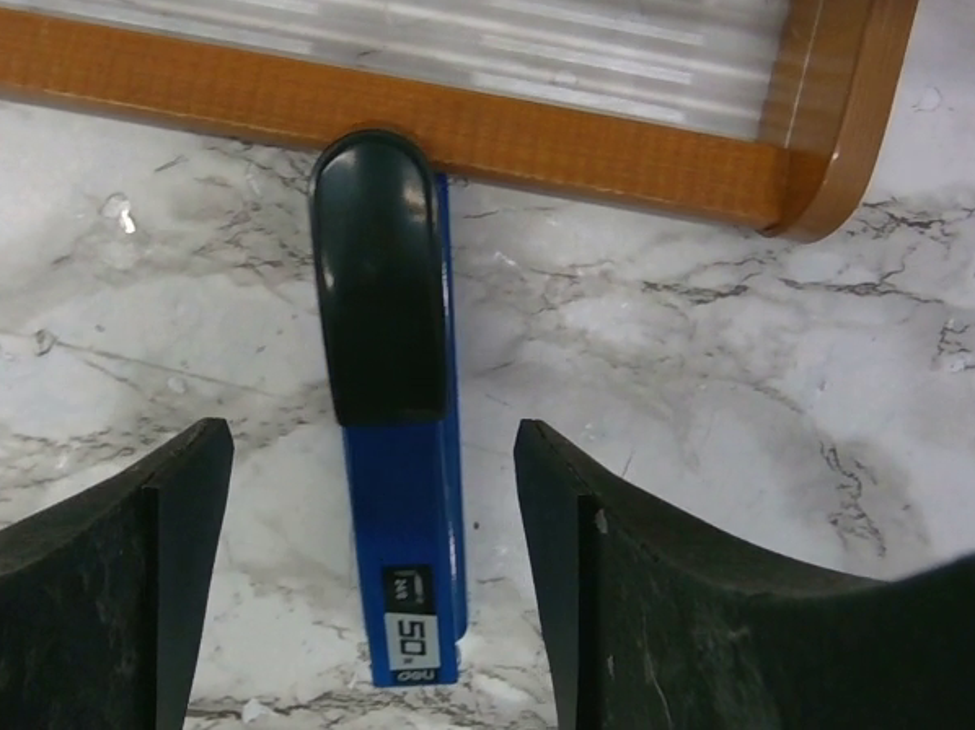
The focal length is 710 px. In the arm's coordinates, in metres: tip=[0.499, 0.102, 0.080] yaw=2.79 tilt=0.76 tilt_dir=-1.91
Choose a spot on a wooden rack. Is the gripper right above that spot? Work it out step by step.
Wooden rack: pixel (113, 80)
Spot straight below the gripper: (377, 423)
Error right in the picture ≈ -0.066 m
Error up in the picture ≈ 0.081 m
Picture right, in the arm's axes = (cos(yaw), sin(yaw)) = (cos(2.79), sin(2.79)) = (-0.939, 0.344)
Picture up, in the arm's axes = (-sin(yaw), cos(yaw)) = (-0.344, -0.939)
Move = error right × picture right + error up × picture up = -0.066 × (-0.939, 0.344) + 0.081 × (-0.344, -0.939) = (0.034, -0.099) m
New position = tip + move = (0.499, 0.102) + (0.034, -0.099) = (0.533, 0.003) m
Distance to move = √(0.034² + (-0.099)²) = 0.105 m
Lined up (within 0.02 m)? 0.105 ≥ 0.02, so no
